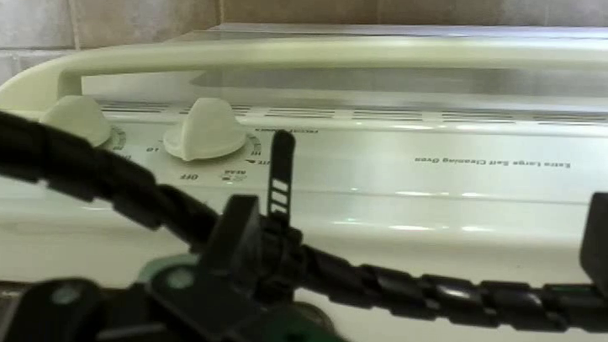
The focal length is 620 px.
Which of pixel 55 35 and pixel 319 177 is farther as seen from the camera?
pixel 55 35

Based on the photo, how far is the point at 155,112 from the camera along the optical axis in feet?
1.59

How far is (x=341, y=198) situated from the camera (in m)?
0.35

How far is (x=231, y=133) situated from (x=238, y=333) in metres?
0.30

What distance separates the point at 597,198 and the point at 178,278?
0.11 meters

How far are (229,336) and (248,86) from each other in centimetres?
43.8

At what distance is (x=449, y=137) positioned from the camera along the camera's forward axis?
1.396ft

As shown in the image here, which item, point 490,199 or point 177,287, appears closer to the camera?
point 177,287

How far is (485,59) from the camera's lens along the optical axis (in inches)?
16.55

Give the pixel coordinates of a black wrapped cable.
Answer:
(478,301)

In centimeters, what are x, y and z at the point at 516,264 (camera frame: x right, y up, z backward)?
(10.9, -4.8, -31.9)

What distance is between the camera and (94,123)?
41.8 cm

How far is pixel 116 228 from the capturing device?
338 mm

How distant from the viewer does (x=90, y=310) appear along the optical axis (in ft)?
0.35

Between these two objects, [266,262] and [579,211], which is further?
[579,211]

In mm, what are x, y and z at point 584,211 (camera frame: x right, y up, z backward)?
(152, -22, -337)

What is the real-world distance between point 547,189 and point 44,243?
287 mm

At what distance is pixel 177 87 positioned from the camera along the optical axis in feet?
1.70
